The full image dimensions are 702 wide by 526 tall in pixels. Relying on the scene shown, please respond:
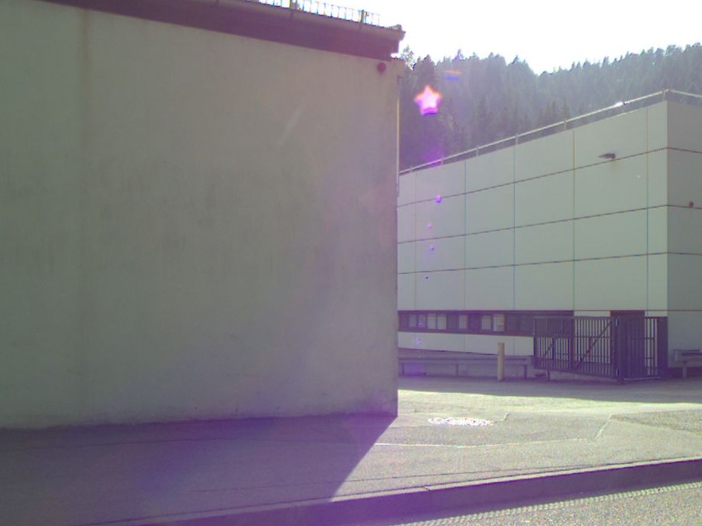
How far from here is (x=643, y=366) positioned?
69.7ft

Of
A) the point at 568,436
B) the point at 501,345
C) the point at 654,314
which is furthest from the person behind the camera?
the point at 501,345

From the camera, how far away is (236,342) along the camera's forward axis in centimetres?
867

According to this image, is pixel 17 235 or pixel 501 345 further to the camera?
pixel 501 345

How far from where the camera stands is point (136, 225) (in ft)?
27.1

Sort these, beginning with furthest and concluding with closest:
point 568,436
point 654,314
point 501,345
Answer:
1. point 501,345
2. point 654,314
3. point 568,436

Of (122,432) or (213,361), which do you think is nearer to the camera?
(122,432)

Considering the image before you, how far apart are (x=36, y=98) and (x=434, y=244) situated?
2374 centimetres

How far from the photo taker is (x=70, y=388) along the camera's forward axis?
26.2ft

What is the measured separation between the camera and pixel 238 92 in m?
8.76

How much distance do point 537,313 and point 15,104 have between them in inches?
701

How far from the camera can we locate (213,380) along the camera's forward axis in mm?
8561

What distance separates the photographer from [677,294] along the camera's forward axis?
20987 mm

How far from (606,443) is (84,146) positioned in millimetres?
5593

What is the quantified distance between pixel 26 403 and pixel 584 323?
1837 cm

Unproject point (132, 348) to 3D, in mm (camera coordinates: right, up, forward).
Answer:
(-2133, -817, 8229)

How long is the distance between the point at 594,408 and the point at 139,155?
6.22 m

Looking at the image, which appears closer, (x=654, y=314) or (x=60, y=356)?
(x=60, y=356)

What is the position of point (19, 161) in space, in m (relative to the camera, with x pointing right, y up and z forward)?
(-3.02, 0.89, 7.84)

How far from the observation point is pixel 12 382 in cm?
778

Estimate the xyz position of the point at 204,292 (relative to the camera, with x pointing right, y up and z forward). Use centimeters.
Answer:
(-149, -30, 856)

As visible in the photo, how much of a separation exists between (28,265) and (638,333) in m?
17.3

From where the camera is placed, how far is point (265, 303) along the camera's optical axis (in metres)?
8.84
